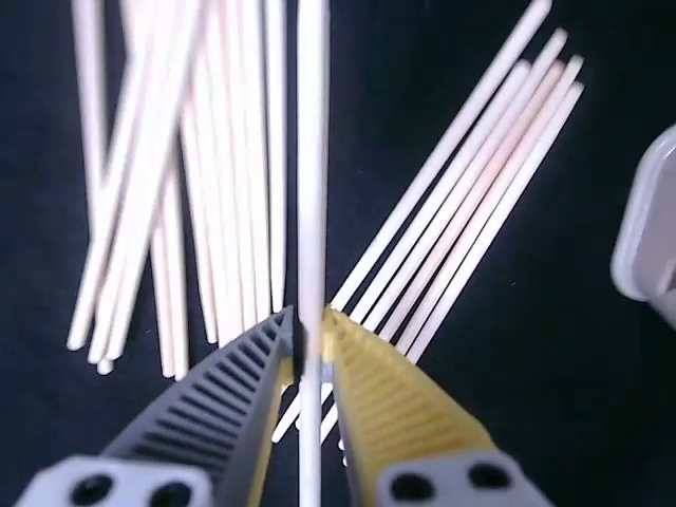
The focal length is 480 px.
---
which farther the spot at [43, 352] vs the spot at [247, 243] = The spot at [43, 352]
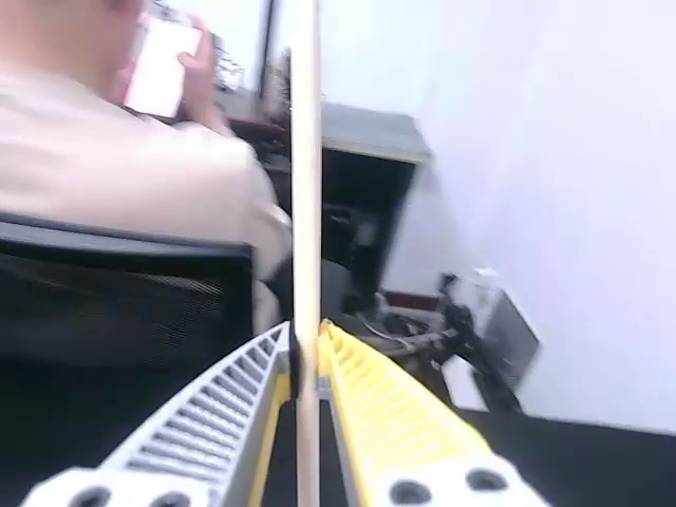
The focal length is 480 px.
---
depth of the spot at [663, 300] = 85.7 centimeters
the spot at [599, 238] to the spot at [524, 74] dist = 56.7 centimeters
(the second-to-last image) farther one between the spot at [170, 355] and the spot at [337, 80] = The spot at [170, 355]
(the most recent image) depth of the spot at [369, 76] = 168.0 centimeters
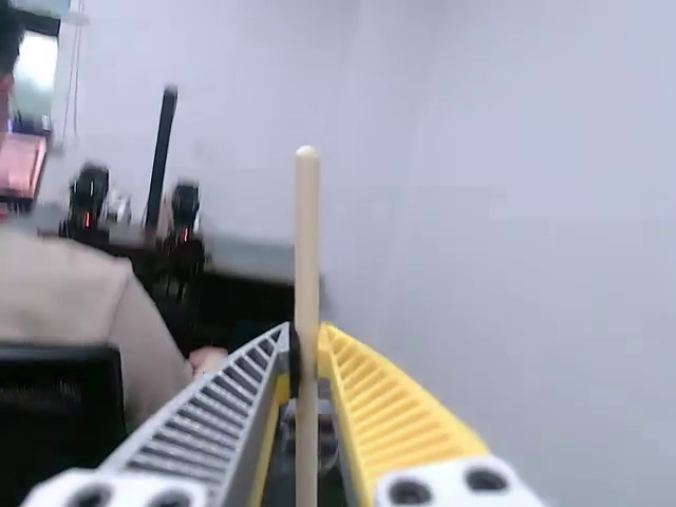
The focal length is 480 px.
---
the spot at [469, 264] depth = 108.0 centimeters
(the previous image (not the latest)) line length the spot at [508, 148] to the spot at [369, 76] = 56.3 centimeters
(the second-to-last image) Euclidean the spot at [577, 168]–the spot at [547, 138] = 14.8 centimeters
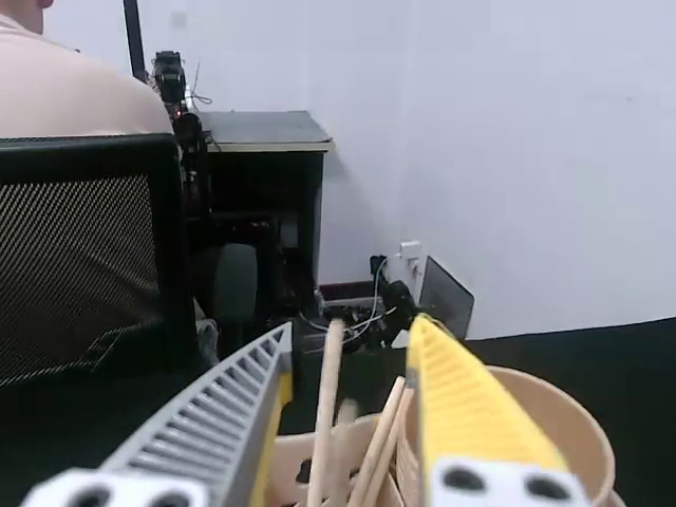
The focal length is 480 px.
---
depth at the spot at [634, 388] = 51.7 centimeters
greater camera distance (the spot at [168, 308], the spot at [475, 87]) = The spot at [475, 87]
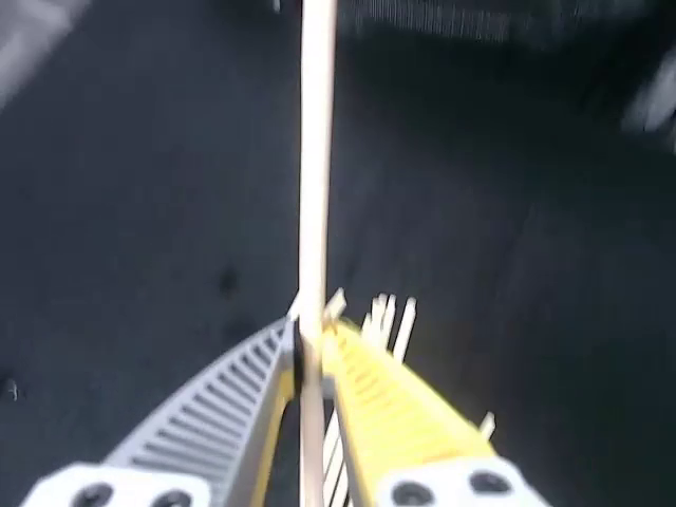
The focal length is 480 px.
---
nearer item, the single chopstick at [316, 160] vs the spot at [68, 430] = The single chopstick at [316, 160]
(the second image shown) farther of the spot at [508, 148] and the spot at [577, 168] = The spot at [508, 148]
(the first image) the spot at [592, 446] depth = 24.0 centimeters
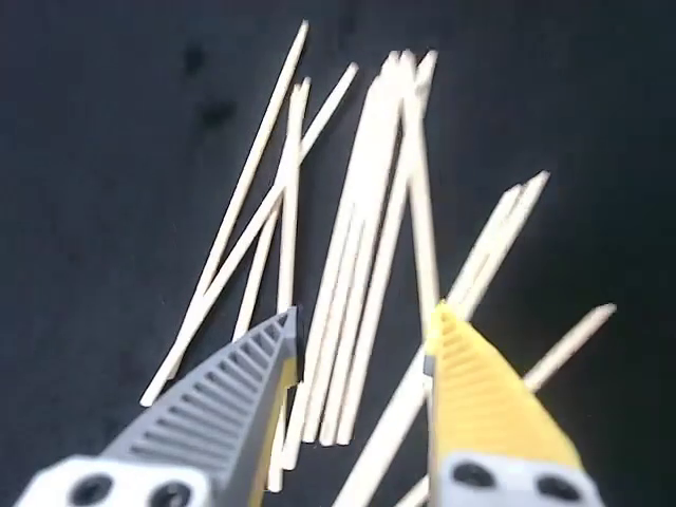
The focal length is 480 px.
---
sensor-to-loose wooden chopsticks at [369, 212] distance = 22.9 centimeters
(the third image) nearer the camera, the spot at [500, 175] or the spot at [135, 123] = The spot at [500, 175]
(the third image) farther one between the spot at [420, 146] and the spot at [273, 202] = The spot at [273, 202]
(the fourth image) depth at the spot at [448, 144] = 122.3 centimeters
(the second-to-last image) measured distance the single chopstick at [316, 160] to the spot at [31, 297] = 27.6 centimeters
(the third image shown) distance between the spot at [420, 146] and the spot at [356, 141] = 30.2 centimeters
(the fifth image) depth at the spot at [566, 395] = 28.2 centimeters
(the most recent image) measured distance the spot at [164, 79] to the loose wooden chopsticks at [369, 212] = 13.1 centimeters
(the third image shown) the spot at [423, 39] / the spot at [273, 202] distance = 70.4 centimeters
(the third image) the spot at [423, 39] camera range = 134.2 centimeters
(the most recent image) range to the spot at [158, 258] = 24.3 centimeters
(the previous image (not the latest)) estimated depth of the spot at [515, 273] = 30.6 centimeters
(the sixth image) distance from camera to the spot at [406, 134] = 23.6 centimeters
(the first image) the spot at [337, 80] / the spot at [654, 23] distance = 10.7 centimeters
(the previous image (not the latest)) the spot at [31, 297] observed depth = 31.2 centimeters
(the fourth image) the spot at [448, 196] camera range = 124.4 centimeters
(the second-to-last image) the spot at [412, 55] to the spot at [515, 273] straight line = 17.7 centimeters
